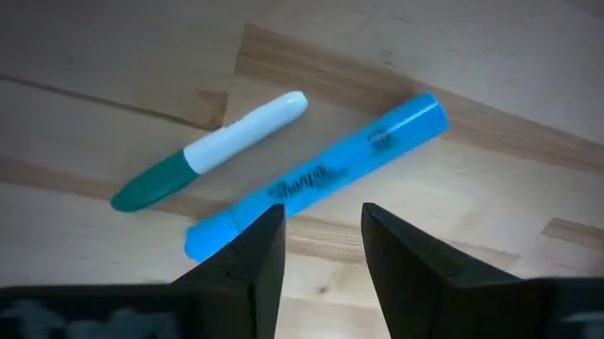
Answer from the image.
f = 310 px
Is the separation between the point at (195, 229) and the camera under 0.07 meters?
No.
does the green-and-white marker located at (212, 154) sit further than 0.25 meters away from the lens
No.
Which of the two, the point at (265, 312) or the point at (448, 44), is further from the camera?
Farther: the point at (448, 44)
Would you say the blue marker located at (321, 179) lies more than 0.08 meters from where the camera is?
Yes.
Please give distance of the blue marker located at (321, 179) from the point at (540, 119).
The distance is about 0.103 meters.
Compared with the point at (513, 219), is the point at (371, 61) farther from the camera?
No.
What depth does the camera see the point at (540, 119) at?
The camera is 0.136 meters from the point at (540, 119).
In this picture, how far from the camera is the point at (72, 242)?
0.139 meters from the camera.
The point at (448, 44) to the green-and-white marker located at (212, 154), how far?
Estimated: 0.099 meters.
